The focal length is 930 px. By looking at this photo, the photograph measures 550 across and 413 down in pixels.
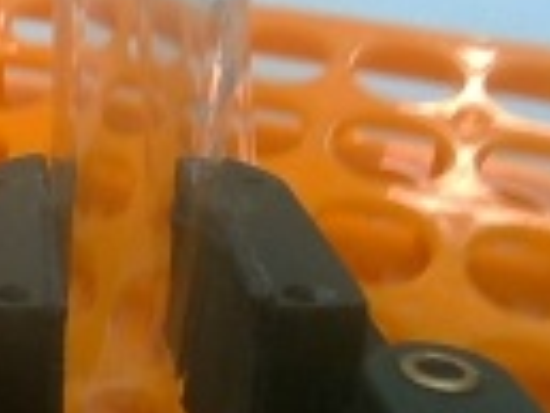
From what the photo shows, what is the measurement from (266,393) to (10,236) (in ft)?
0.090

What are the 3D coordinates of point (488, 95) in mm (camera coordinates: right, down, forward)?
(36, -19, 177)

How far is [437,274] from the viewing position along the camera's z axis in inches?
5.13

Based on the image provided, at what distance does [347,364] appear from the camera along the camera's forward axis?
80mm

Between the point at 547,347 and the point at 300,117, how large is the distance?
6.5 centimetres

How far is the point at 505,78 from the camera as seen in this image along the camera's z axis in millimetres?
180

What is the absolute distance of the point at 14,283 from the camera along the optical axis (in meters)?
0.077

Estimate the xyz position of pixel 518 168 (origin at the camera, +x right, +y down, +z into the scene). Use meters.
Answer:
(0.037, -0.006, 0.161)

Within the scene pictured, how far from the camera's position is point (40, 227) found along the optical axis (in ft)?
0.282

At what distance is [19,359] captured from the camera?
7.5cm

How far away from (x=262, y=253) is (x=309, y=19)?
0.359 feet

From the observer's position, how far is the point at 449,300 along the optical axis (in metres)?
0.118

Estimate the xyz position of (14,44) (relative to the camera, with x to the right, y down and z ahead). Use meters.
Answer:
(-0.050, -0.031, 0.173)

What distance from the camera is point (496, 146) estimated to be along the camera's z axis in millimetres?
163

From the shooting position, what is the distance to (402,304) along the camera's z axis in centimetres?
11.7
